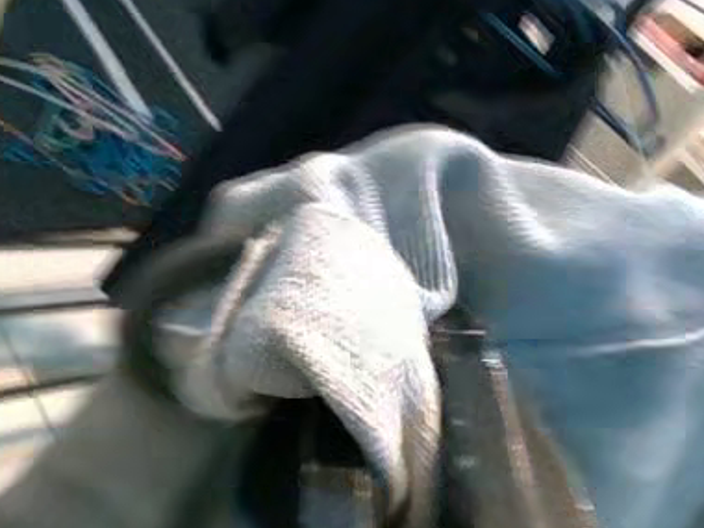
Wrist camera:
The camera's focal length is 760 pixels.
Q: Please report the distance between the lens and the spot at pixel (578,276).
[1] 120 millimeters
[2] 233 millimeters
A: [1]
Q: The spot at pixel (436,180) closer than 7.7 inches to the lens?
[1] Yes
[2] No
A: [1]
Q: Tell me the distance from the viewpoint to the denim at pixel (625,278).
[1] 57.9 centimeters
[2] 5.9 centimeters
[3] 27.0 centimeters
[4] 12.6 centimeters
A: [4]
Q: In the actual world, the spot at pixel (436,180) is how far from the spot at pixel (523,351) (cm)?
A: 2.9 centimeters.
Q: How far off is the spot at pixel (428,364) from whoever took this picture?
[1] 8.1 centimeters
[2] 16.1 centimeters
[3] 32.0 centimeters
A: [1]
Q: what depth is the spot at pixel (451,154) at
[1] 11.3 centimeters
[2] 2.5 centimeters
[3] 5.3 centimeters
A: [1]
